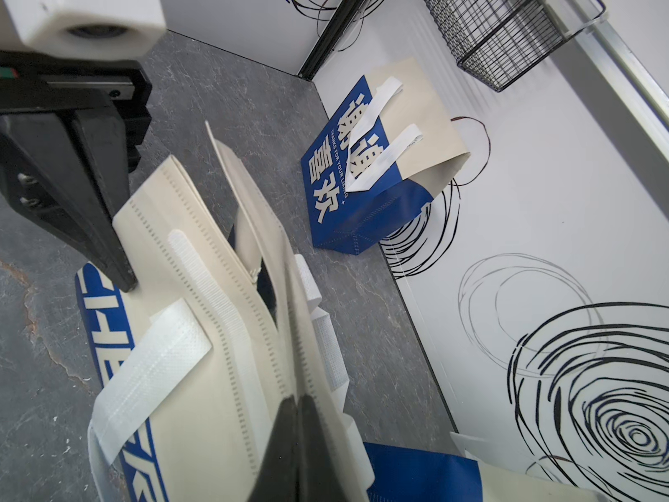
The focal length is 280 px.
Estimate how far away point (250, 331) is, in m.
0.11
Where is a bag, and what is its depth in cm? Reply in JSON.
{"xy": [369, 189], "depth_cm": 40.6}
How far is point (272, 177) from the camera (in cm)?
52.7
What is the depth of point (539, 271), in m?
0.47
